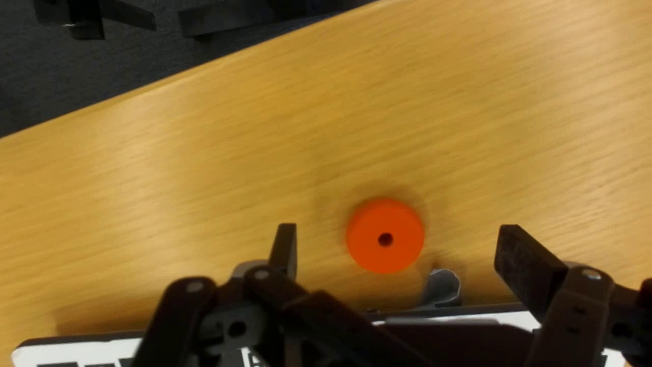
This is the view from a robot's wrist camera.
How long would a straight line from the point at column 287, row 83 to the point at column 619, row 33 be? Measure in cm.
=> 14.4 cm.
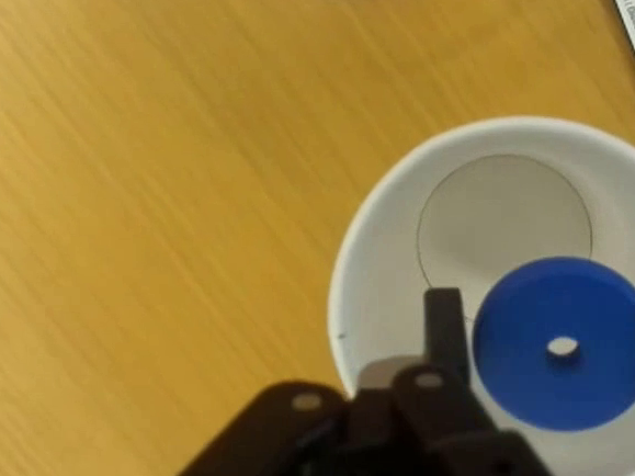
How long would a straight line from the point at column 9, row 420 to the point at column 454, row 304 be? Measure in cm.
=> 22.9 cm.
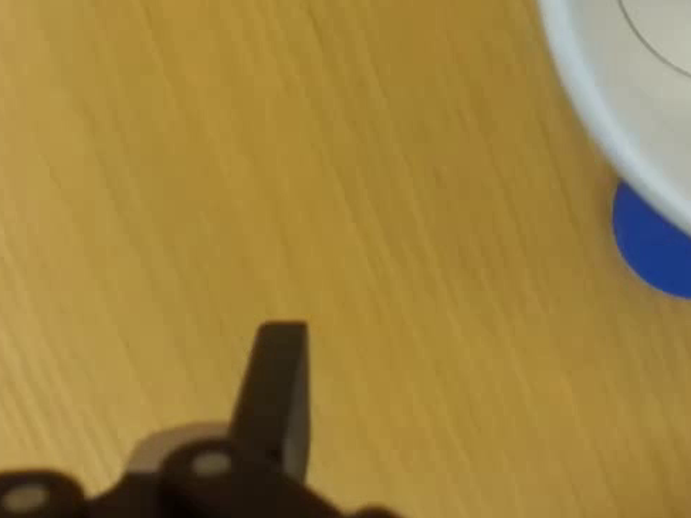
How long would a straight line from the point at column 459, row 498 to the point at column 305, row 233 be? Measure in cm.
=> 7.7 cm.
